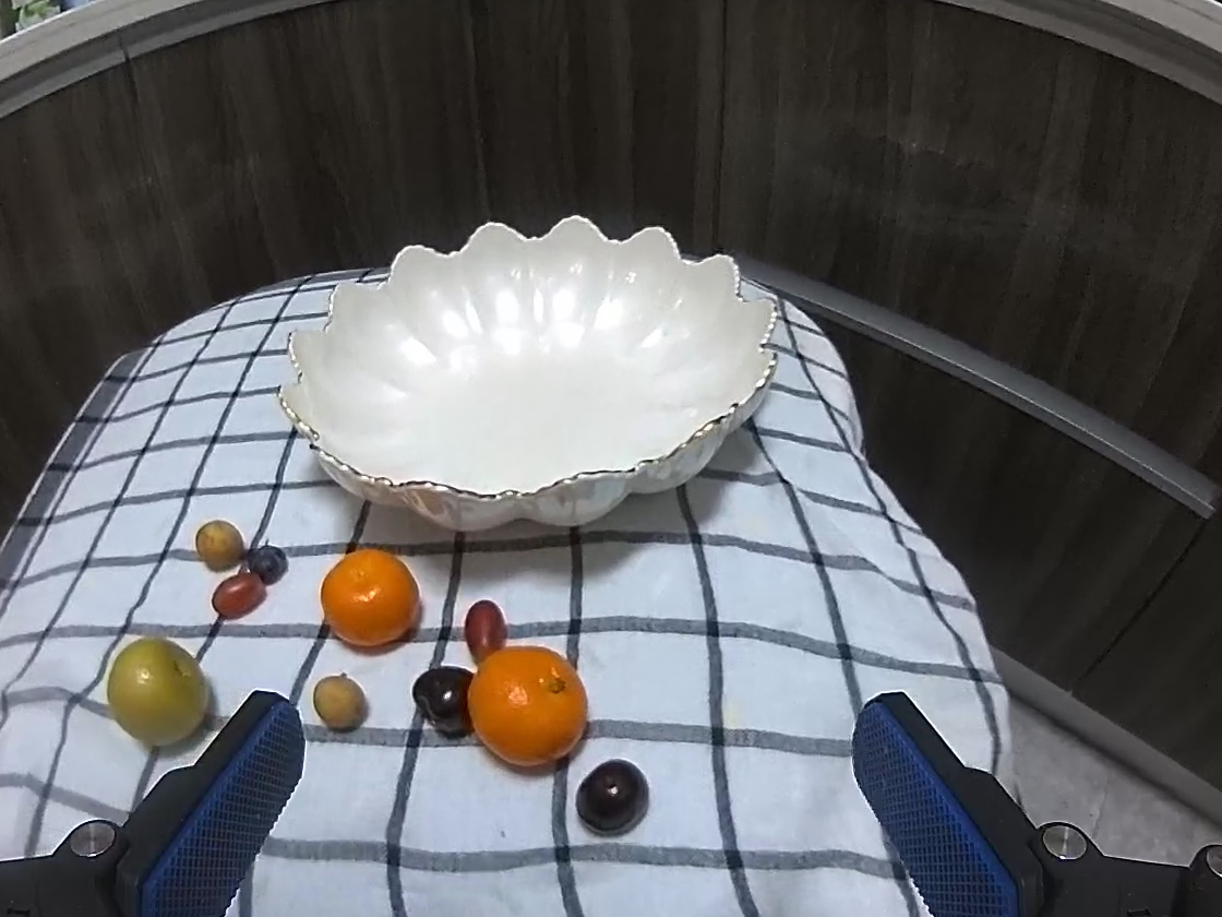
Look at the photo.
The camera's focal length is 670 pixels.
Judging by the image, how wide do you think the round orange citrus fruit at (528, 697) is in m? The round orange citrus fruit at (528, 697): about 0.043 m.
Which of the two, the round orange citrus fruit at (528, 697) or the white scalloped bowl, is further from the camera? Probably the white scalloped bowl.
How much distance separates the camera from the yellow-green fruit at (159, 697) in m? The camera is 0.231 m from the yellow-green fruit at (159, 697).
Not the pixel distance, the real one: how far is the yellow-green fruit at (159, 697) from the round orange citrus fruit at (528, 697) in m? Roughly 0.156 m in a straight line.
